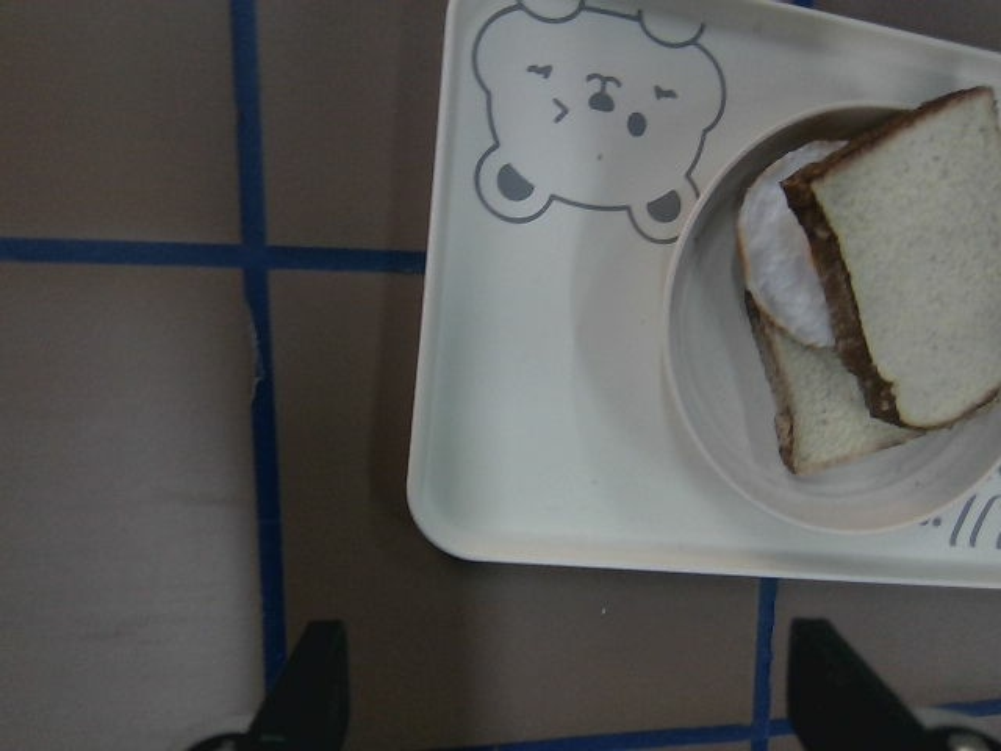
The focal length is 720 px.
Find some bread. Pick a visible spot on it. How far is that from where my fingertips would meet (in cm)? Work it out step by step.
Where the fingertips would meet: pixel (560, 638), depth ~ 16.0 cm
Bread: pixel (898, 212), depth ~ 28.8 cm
Forward = object depth - fingertip depth = 28.8 - 16.0 = 12.8 cm
Right of the fingertips ~ 14.4 cm
Down from the fingertips ~ -12.3 cm
Total distance = sqrt(forward**2 + right**2 + down**2) = sqrt(12.8**2 + 14.4**2 + (-12.3)**2) = 22.9 cm
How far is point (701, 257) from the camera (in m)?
0.328
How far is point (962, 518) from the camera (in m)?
0.380
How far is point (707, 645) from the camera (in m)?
0.367
